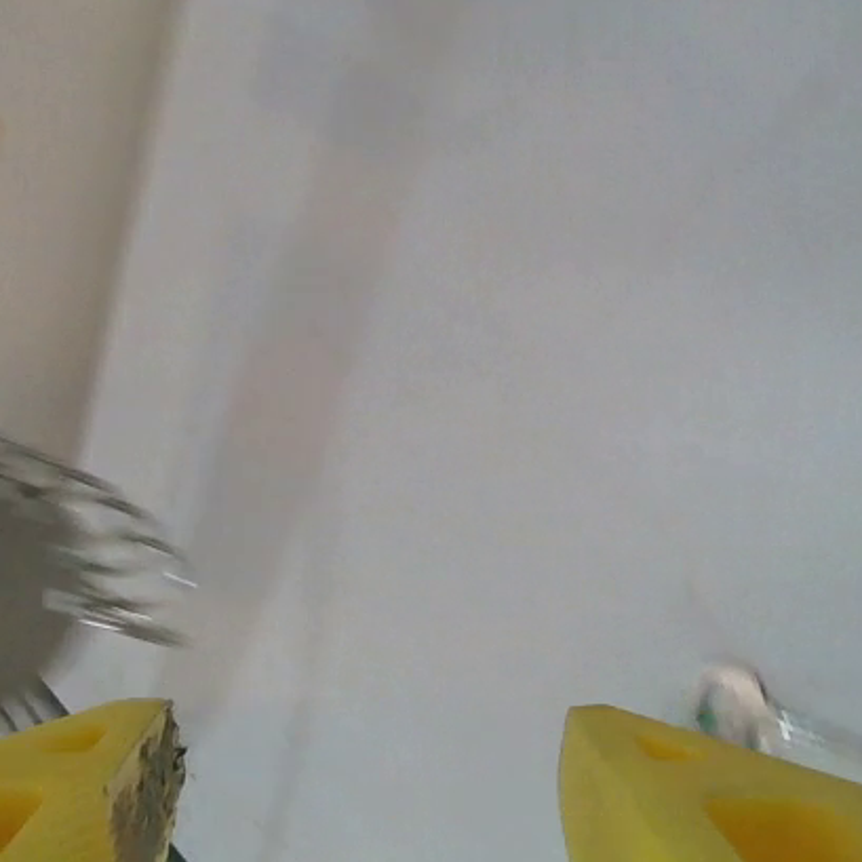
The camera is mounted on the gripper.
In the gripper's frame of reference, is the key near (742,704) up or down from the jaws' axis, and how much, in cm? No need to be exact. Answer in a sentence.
Move the gripper 11 cm down.
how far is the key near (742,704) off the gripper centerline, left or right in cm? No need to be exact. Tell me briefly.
11 cm to the right, roughly.
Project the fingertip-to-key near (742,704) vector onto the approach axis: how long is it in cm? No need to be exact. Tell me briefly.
Roughly 11 cm ahead of the tips.
